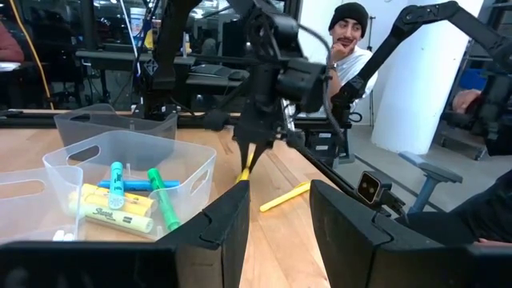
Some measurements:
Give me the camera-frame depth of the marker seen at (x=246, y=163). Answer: 498 millimetres
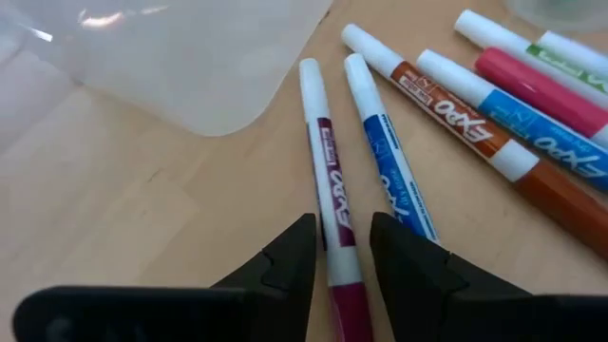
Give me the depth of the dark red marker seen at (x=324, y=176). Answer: 107 millimetres
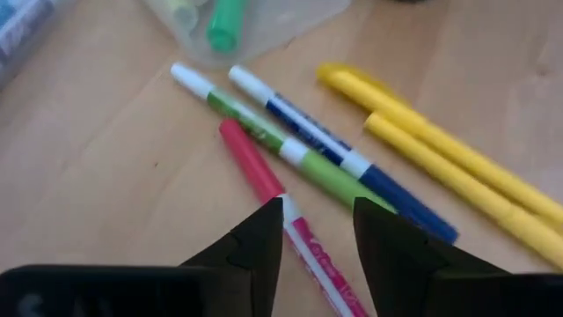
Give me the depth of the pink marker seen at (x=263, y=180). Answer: 130 millimetres
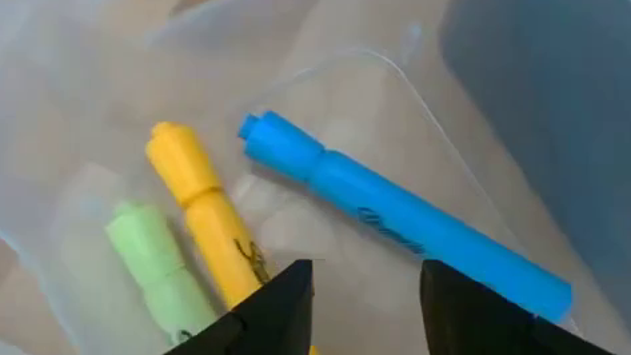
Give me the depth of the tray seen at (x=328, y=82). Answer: 168 millimetres
